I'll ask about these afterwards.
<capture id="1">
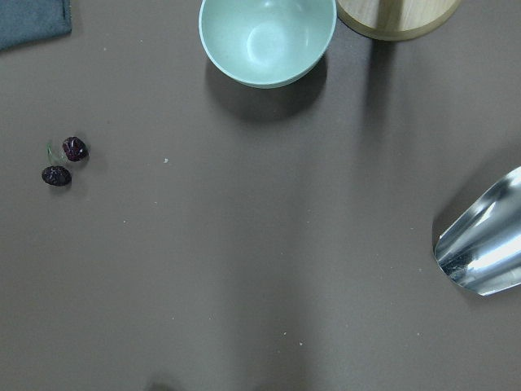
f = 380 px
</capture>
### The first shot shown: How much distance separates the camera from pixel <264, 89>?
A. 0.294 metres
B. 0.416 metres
B

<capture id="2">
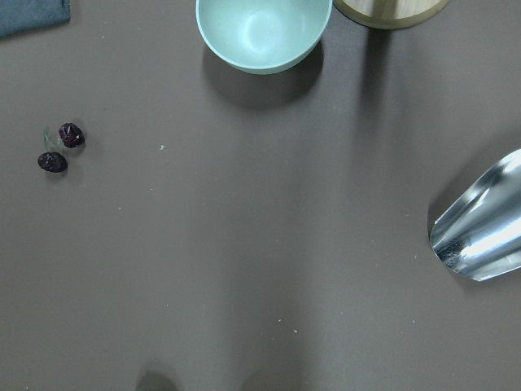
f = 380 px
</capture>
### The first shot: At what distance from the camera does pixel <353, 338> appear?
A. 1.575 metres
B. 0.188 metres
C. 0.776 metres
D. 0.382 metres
D

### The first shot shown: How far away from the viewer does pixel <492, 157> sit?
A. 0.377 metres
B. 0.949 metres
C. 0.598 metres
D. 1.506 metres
A

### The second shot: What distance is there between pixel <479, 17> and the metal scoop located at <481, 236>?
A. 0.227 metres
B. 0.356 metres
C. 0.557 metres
A

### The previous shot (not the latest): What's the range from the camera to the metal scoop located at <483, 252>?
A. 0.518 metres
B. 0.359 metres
B

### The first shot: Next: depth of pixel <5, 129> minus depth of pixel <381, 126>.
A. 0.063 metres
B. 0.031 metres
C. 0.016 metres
A

